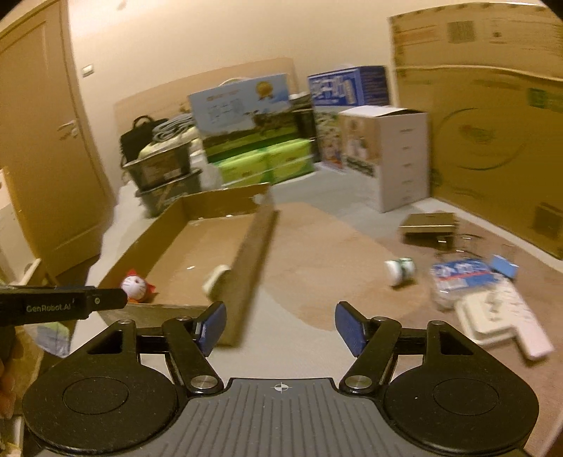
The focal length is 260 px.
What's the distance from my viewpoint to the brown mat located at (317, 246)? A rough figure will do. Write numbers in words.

forty-two centimetres

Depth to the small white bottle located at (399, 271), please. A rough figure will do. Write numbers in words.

thirty centimetres

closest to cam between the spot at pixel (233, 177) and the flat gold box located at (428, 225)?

the flat gold box located at (428, 225)

